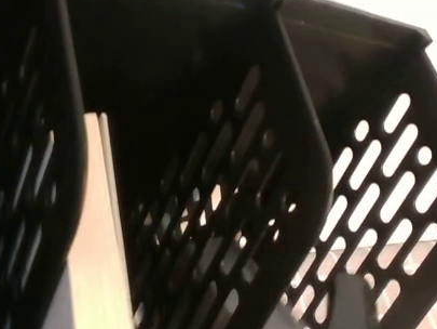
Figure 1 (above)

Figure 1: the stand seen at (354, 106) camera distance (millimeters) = 302
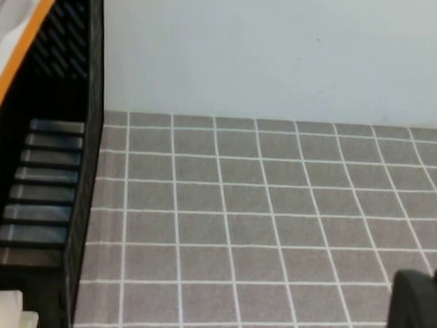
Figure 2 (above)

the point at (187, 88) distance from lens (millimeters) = 595
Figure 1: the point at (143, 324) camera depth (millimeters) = 299
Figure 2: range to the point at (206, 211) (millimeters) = 522
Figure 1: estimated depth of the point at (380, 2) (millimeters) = 271
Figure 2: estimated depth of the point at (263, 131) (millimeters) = 620
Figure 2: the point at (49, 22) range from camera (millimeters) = 500
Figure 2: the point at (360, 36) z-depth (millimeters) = 575
